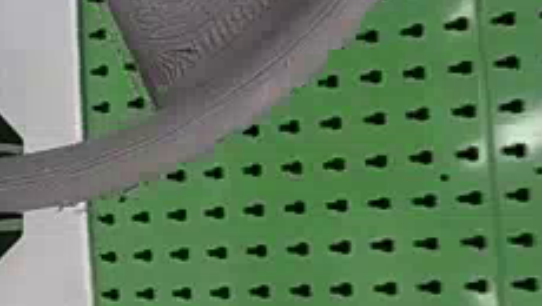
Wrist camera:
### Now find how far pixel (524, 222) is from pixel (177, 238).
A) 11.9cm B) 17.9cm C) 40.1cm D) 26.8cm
C)

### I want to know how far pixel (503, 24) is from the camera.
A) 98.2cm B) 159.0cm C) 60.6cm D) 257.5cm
C)

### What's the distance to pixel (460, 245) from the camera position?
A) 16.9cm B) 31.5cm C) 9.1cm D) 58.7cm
D)

